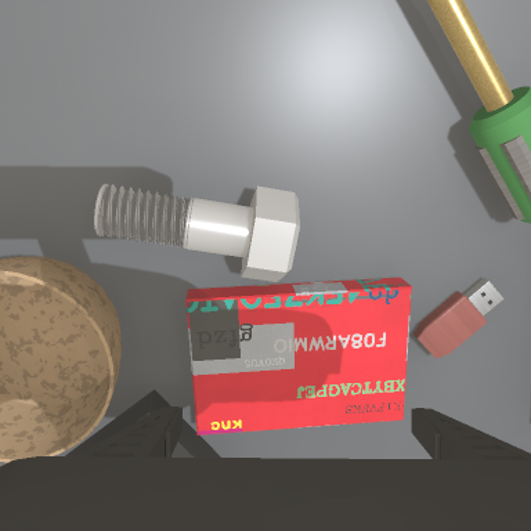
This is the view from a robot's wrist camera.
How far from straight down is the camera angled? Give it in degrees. 17°
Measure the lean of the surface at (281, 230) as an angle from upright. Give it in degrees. 90°
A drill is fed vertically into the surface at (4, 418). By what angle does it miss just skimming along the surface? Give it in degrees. 9°
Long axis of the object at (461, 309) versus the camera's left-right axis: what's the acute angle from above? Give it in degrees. 43°
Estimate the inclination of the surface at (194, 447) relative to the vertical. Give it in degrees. 1°
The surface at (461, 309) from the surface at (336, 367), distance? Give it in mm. 60 mm
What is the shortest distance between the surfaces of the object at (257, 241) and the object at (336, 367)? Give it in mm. 6 mm
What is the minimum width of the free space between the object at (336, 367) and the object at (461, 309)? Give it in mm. 7 mm
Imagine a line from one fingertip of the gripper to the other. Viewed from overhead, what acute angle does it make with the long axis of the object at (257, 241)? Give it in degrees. 10°
